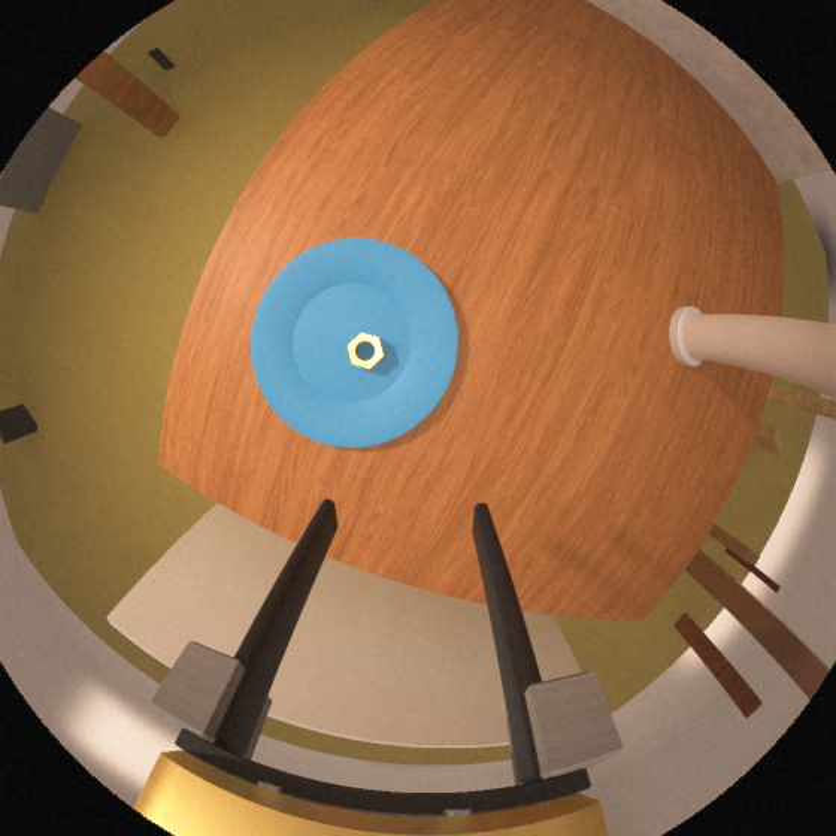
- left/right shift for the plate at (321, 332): left 10 centimetres
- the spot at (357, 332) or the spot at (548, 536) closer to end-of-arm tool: the spot at (357, 332)
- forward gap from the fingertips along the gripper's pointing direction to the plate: 19 centimetres
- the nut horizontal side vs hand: left
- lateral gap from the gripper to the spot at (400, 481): left 2 centimetres
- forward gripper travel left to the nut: 17 centimetres
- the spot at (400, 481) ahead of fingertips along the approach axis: 19 centimetres
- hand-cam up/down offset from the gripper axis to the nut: up 7 centimetres
